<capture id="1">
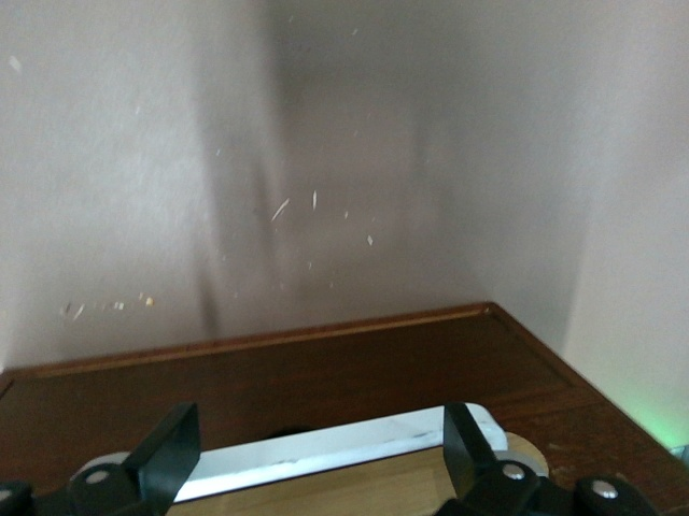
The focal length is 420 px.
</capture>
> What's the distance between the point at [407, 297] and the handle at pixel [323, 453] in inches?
6.5 in
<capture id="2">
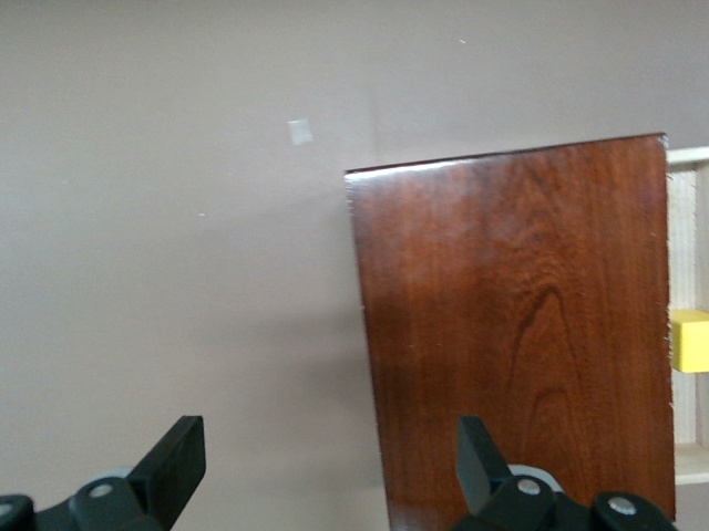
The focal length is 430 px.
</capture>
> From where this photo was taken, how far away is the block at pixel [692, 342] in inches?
15.8 in
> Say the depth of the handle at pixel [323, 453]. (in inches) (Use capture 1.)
6.5 in
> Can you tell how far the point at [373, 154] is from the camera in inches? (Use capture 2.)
21.4 in
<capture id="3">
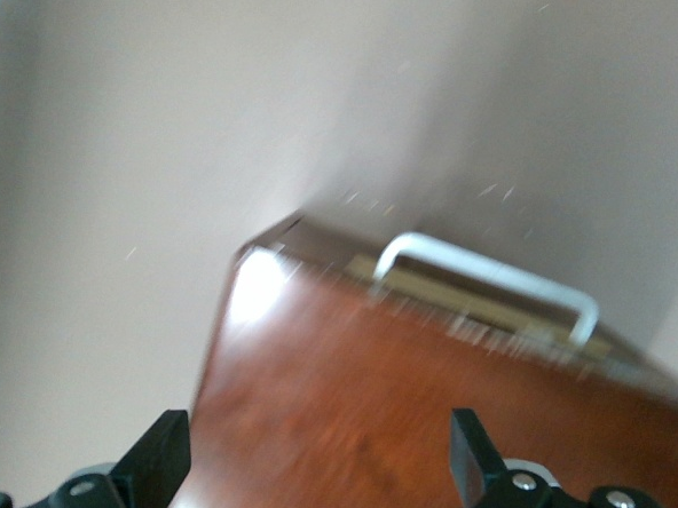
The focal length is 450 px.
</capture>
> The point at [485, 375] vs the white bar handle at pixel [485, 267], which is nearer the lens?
The point at [485, 375]
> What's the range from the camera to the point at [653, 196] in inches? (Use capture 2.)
13.4 in
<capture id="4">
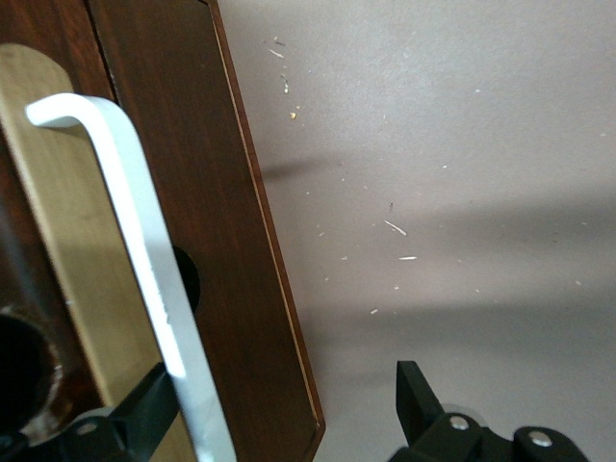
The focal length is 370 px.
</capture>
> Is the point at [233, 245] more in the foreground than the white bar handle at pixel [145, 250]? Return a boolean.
False
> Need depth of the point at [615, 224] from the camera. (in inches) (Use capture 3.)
18.0 in
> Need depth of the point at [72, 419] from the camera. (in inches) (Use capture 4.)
4.9 in
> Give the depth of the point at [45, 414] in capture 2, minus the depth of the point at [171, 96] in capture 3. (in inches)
5.3 in
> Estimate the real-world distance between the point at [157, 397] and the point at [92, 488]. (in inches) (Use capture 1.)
5.8 in
